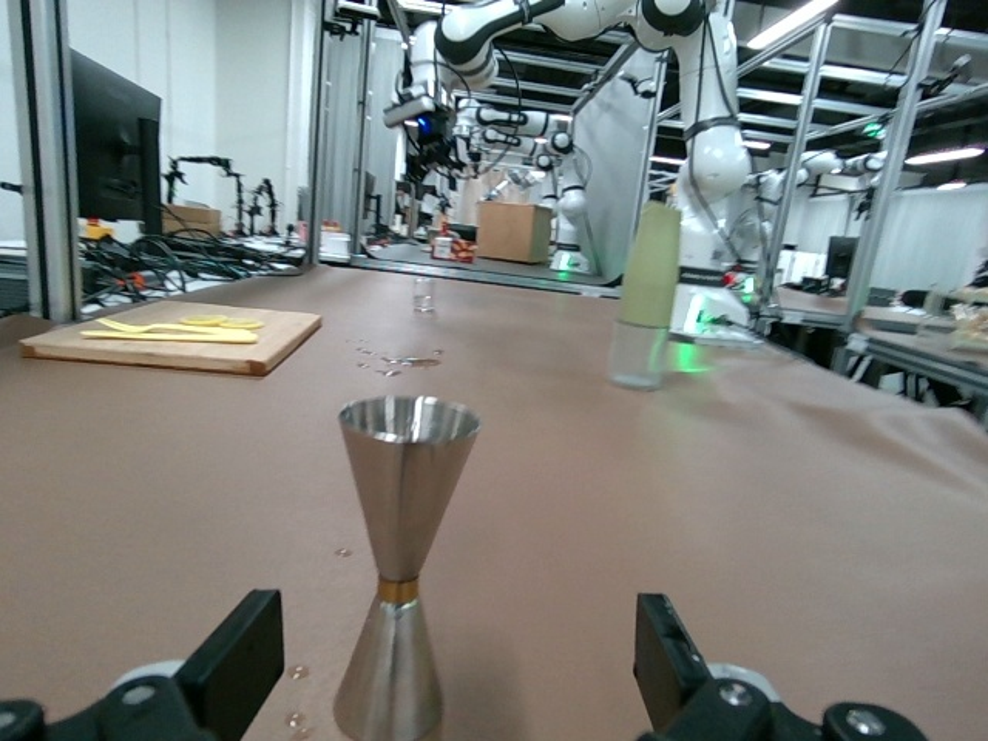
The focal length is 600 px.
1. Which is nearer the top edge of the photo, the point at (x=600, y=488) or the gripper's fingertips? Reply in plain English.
The point at (x=600, y=488) is closer to the top edge than the gripper's fingertips.
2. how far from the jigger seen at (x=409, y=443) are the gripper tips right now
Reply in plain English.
Distance is 5 centimeters.
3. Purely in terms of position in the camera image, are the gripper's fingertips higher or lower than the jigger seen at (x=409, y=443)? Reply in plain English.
In the camera image, the gripper's fingertips appear lower than the jigger seen at (x=409, y=443).
